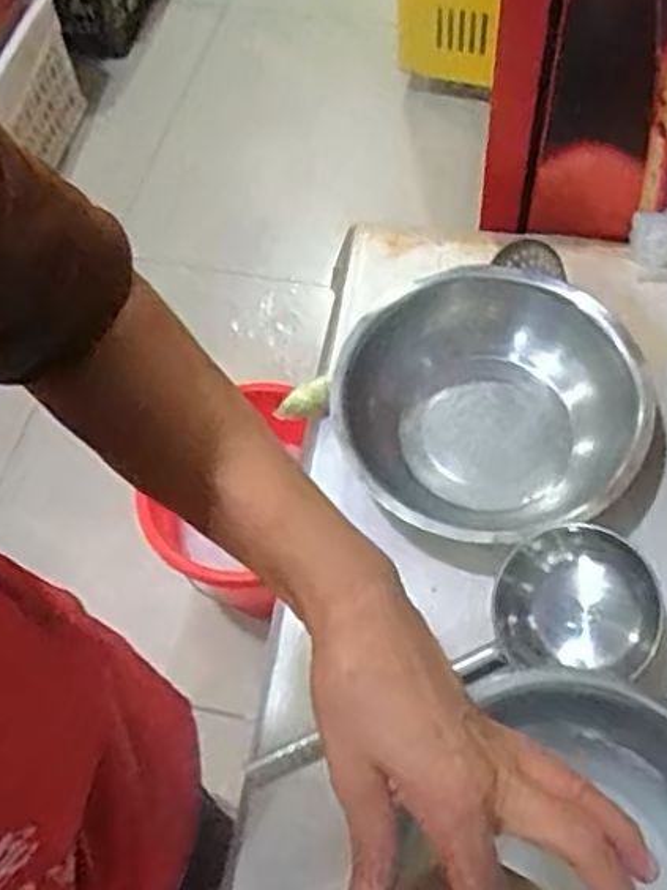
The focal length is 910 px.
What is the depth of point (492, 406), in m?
0.901
